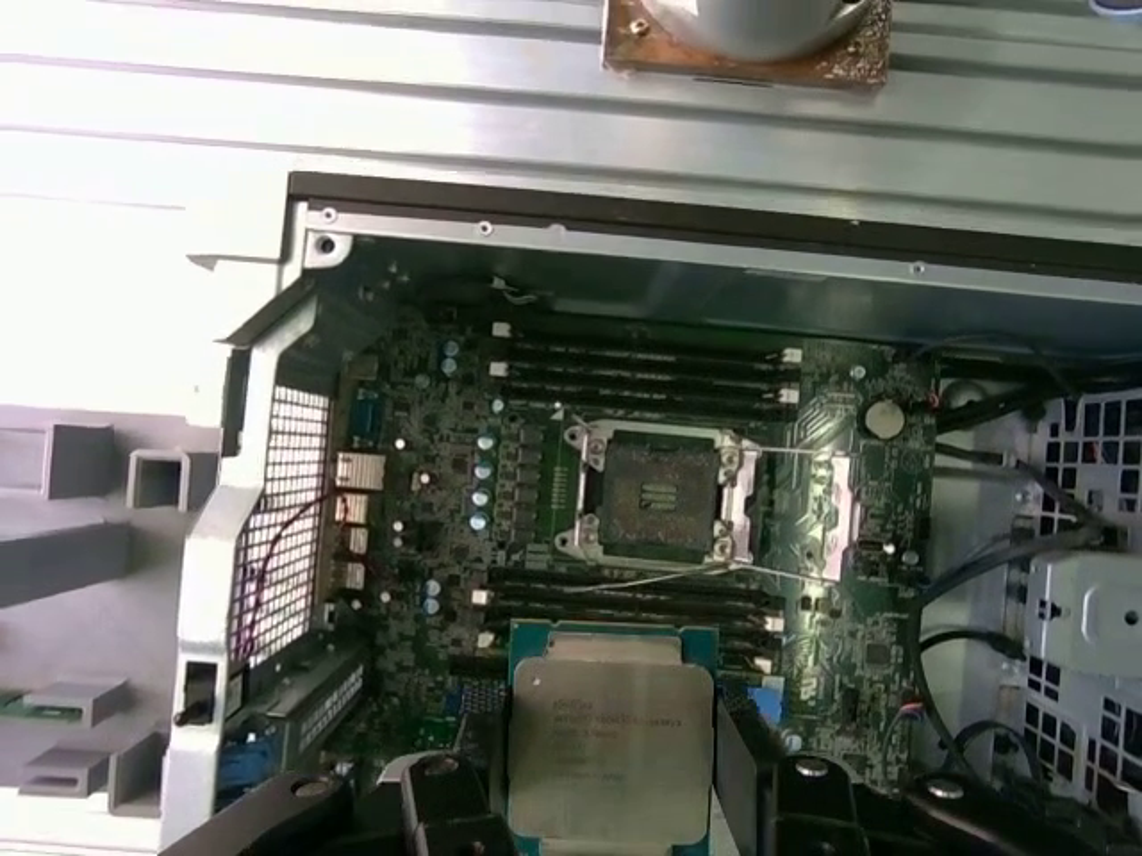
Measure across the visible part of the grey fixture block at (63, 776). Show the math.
Real span ≈ 2.4 cm
Opposite edges: (63, 796), (65, 748)
Span in pixels = √((65 - 63)² + (796 - 748)²) = 48 px
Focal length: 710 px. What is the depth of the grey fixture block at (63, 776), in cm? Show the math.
Distance = focal length × real span / span in pixels = 710 × 2.4 / 48 = 35.5 cm
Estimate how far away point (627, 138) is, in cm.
39.9
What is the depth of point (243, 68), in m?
0.40
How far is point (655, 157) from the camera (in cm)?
39.8
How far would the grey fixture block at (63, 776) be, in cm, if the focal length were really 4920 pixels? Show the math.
Distance = focal length × real span / span in pixels = 4920 × 2.4 / 48 = 246.0 cm
